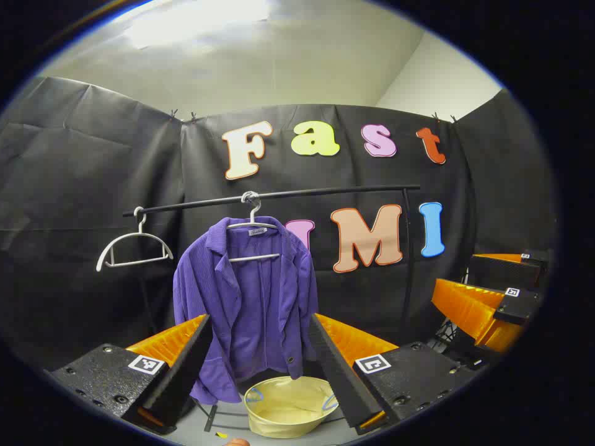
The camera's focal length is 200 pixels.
Which one is closer up, the spot at pixel (261, 112) or the garment rail located at (275, 194)? -> the garment rail located at (275, 194)
The spot at pixel (295, 111) is how far from the camera? -> 91.1 centimeters
The spot at pixel (136, 139): less than 20 centimeters from camera? -> no
Distance of the spot at pixel (377, 305) from the lens? -> 78.2 centimeters
Estimate depth: the spot at pixel (215, 241). -> 37.2 centimeters
